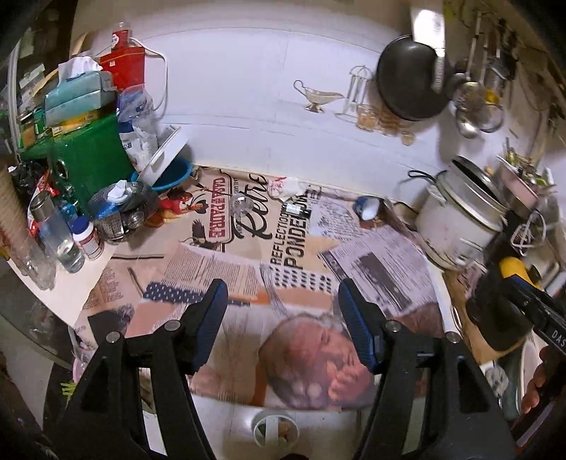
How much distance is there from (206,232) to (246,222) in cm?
9.9

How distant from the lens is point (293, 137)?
544 mm

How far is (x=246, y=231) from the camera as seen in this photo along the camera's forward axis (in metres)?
0.492

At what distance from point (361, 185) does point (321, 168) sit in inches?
5.31

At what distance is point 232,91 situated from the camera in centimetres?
46.3

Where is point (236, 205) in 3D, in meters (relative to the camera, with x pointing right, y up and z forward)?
(-0.118, 0.061, 0.552)

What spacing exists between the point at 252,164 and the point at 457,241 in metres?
0.606

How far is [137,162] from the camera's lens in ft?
1.369

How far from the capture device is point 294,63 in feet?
1.337

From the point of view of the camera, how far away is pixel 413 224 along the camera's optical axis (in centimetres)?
60.0

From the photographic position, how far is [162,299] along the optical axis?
13.08 inches

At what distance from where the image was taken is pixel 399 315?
0.382m

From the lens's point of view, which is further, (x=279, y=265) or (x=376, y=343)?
(x=279, y=265)

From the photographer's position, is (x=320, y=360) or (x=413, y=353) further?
(x=320, y=360)

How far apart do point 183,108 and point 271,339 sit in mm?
597

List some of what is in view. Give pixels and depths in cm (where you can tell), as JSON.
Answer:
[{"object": "small white cup", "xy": [274, 430]}, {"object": "blue-and-white cup", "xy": [368, 209], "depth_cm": 59.0}, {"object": "crumpled white paper wad", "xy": [288, 186], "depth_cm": 57.2}, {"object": "green box", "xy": [92, 156]}, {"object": "small dark bottle", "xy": [297, 209], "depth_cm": 55.0}, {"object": "tissue pack", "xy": [80, 92]}]

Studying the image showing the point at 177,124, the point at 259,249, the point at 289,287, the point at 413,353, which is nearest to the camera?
the point at 413,353

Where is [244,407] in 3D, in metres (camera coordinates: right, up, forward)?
(-0.056, -0.258, 0.234)
